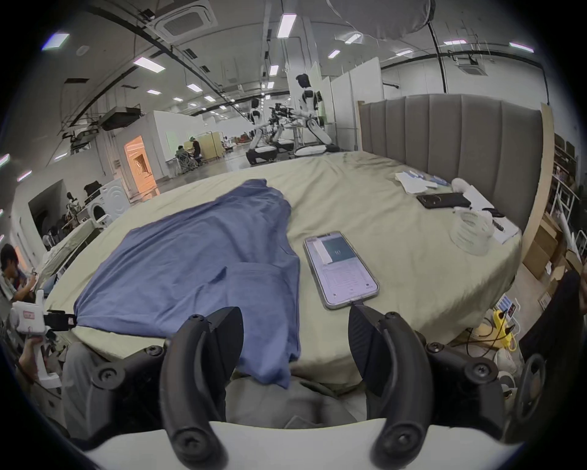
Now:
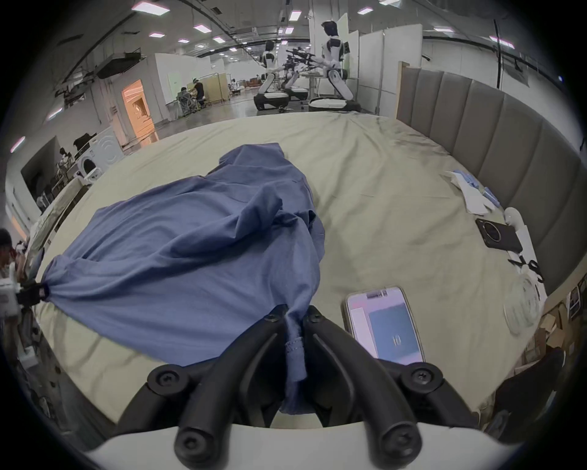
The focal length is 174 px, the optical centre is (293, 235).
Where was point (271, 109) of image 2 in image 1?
[262, 162]
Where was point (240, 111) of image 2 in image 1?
[234, 166]
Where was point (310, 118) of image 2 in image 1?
[291, 164]
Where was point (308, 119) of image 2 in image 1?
[289, 164]
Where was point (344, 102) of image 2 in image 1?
[324, 147]
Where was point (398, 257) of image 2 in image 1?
[339, 222]
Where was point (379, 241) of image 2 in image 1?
[327, 217]
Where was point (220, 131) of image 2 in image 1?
[223, 180]
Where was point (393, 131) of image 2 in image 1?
[355, 160]
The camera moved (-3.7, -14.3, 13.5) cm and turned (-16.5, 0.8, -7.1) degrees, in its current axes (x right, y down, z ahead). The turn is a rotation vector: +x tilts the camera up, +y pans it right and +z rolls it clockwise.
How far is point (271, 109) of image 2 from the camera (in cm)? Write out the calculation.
Same point in image 1: (262, 162)
Lens distortion: too large to triangulate
Depth by eye ≈ 298.9 cm
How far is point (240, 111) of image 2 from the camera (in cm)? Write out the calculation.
Same point in image 1: (234, 166)
Lens distortion: too large to triangulate
Depth by eye ≈ 352.9 cm
